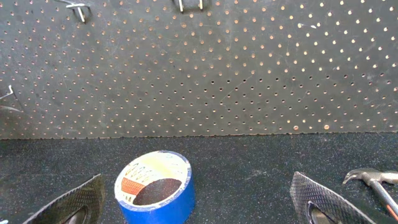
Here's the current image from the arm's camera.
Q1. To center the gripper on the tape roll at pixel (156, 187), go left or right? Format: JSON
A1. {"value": "left"}

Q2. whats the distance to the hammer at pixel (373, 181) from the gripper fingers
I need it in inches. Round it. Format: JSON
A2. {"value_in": 10}

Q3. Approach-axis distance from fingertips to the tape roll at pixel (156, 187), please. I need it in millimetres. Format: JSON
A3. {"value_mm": 129}

